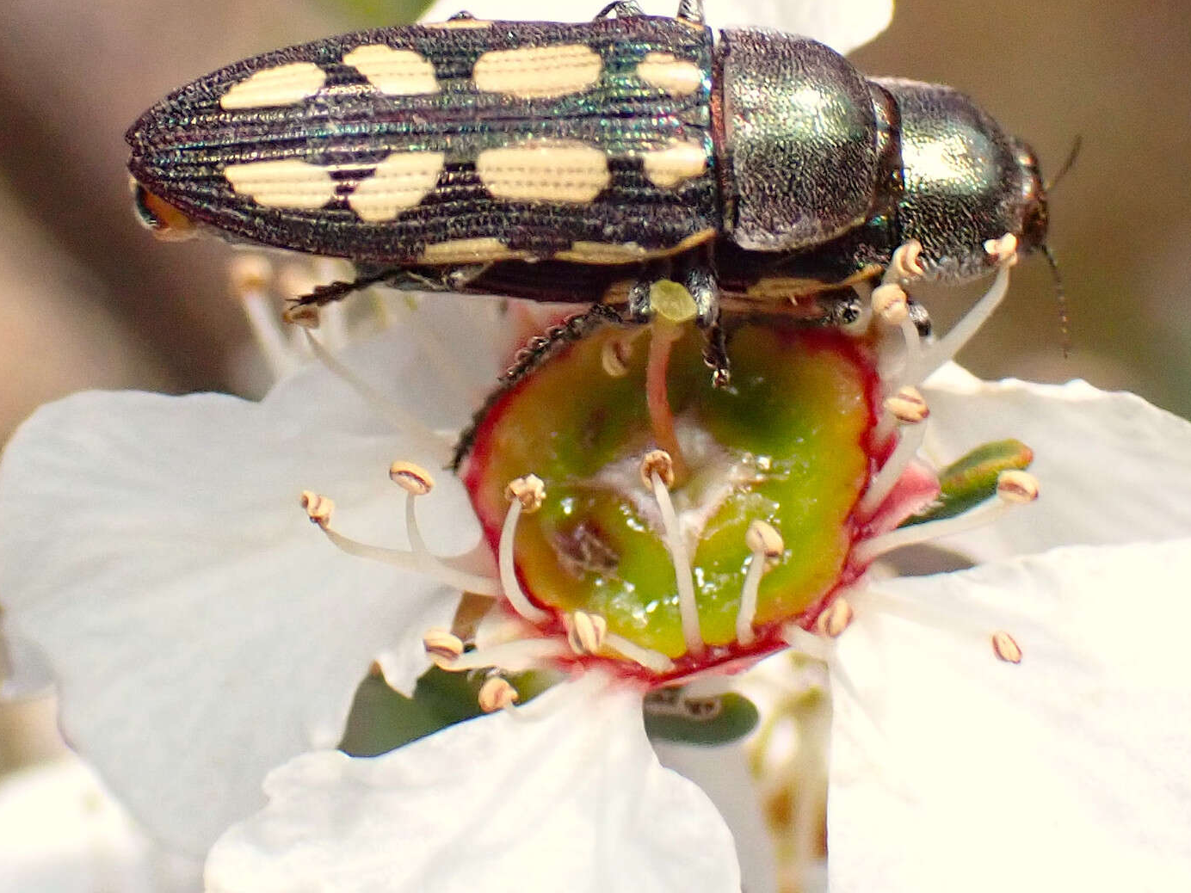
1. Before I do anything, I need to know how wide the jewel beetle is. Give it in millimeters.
4 mm
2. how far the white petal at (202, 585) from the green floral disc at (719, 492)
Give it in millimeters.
6 mm
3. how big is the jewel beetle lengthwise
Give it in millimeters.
12 mm
